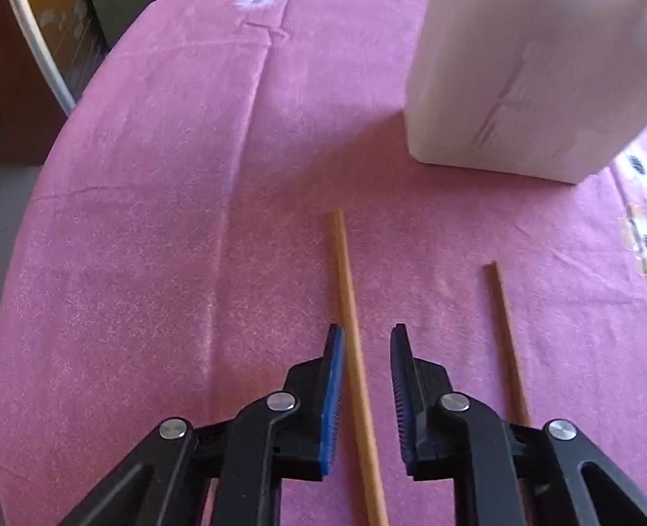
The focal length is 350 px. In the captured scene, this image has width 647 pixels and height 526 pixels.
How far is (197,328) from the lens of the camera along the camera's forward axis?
148 millimetres

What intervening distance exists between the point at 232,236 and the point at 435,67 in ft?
0.397

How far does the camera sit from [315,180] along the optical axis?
0.178 metres

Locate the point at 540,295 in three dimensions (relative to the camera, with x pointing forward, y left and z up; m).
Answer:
(0.158, -0.113, -0.018)

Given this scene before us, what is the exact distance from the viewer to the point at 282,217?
17.0 cm

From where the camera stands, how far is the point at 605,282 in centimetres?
16.1

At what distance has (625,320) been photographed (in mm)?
152

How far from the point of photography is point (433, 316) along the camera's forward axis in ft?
0.505

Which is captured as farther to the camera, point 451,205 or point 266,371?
point 451,205

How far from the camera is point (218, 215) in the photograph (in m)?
0.169

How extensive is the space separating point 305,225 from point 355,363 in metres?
0.069

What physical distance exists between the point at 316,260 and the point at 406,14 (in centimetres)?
25.1

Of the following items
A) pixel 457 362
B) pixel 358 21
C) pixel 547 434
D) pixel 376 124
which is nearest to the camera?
pixel 547 434

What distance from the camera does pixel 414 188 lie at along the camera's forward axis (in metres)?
0.179

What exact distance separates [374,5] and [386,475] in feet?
1.155

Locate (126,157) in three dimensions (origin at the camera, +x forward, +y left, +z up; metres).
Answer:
(0.182, 0.122, 0.062)

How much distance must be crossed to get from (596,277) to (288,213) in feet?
0.600

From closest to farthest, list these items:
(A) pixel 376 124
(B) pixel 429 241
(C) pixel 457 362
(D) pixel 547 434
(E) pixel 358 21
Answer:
(D) pixel 547 434, (C) pixel 457 362, (B) pixel 429 241, (A) pixel 376 124, (E) pixel 358 21

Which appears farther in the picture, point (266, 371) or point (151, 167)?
point (151, 167)

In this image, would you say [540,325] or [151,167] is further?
[151,167]

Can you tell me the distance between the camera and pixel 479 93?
0.129 meters

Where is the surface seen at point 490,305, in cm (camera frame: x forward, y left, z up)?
(15.6, -8.1, -2.1)

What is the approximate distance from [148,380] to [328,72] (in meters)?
0.211
